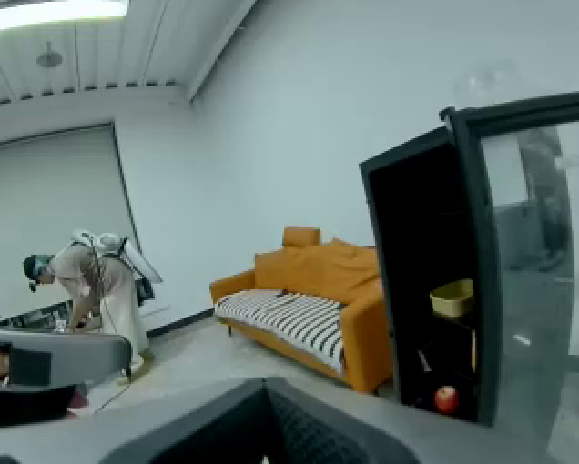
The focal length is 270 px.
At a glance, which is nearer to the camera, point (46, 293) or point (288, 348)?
point (288, 348)

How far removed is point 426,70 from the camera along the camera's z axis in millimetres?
1112

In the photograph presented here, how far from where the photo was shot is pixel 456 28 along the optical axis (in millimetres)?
932

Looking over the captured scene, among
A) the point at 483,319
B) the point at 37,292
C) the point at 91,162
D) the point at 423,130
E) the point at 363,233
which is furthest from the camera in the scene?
the point at 91,162

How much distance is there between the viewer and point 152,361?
2.070 metres

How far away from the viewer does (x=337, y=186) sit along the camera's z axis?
177.2cm

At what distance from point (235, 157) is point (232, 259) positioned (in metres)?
1.211

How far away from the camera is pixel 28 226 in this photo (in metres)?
2.187

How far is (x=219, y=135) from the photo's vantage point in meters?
2.866

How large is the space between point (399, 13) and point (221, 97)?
2054 millimetres

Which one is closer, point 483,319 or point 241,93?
point 483,319

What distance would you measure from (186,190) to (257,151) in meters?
1.172

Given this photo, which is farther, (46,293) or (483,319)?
(46,293)

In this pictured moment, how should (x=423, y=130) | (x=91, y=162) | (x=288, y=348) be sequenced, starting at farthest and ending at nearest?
(x=91, y=162) → (x=288, y=348) → (x=423, y=130)

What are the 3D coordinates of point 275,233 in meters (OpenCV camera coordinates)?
(-0.120, 0.016, 2.425)

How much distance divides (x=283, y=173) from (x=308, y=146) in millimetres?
364

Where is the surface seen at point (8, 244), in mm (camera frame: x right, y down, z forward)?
(-2953, 116, 2043)

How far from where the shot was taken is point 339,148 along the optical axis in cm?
168.3

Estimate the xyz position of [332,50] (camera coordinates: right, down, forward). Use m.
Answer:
(0.281, -1.124, 1.527)

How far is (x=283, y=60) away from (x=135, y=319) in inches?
91.30

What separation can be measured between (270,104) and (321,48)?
0.656 meters

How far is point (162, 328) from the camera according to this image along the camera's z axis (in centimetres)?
275.2

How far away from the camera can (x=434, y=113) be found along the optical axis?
1.154m
